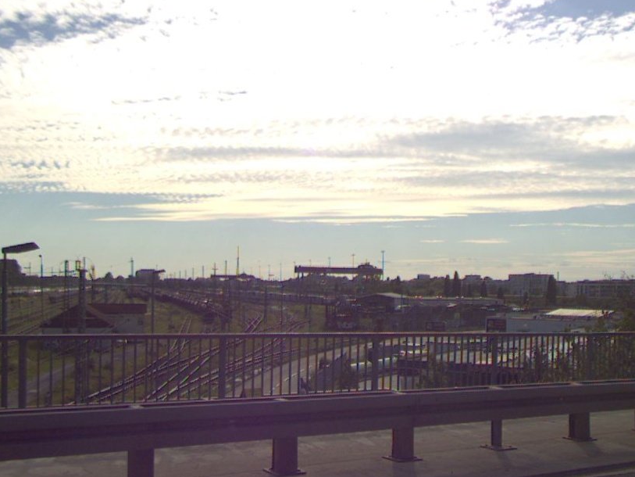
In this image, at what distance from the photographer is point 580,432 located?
8731 millimetres

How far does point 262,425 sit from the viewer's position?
613 centimetres

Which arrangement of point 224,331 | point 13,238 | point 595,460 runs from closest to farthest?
point 595,460 → point 224,331 → point 13,238

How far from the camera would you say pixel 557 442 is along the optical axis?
26.9 feet

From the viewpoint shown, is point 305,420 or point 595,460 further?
point 595,460

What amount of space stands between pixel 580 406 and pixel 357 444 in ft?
8.64

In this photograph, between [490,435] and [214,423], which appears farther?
[490,435]

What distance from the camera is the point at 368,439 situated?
7.96 metres

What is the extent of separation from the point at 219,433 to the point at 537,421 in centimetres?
509

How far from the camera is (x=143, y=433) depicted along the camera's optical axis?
18.3ft

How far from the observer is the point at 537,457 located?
299 inches

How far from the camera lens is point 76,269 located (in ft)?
177

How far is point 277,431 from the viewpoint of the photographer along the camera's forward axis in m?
6.21

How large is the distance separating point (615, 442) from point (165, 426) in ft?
17.4

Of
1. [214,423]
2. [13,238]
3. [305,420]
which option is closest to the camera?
[214,423]

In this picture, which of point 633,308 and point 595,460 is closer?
point 595,460

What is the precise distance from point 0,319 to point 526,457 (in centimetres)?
1373

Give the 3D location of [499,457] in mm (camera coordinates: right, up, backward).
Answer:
(1786, -2063, -7489)

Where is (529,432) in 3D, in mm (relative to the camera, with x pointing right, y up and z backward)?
(2442, -2151, -8817)

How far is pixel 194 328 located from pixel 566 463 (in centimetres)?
441

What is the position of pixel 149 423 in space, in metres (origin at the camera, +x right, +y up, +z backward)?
(-1.26, -1.34, -5.66)

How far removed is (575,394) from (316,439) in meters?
2.95

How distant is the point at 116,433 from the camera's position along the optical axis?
5515 millimetres
